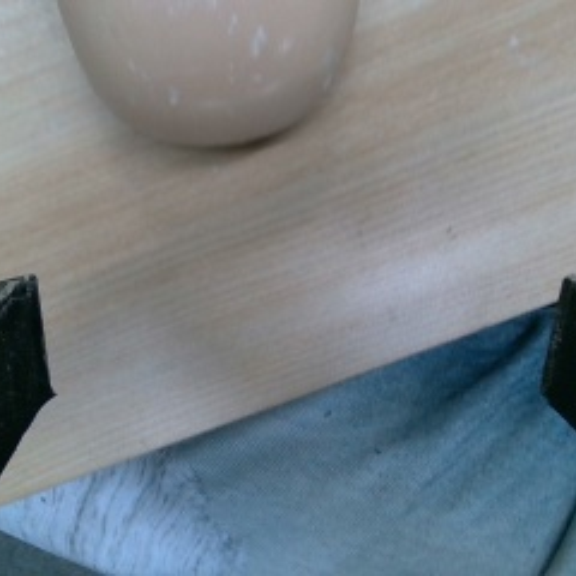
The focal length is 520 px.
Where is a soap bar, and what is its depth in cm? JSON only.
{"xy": [212, 66], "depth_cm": 9.2}
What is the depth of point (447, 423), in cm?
21.5
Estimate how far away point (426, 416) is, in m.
0.215
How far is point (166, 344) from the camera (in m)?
0.137
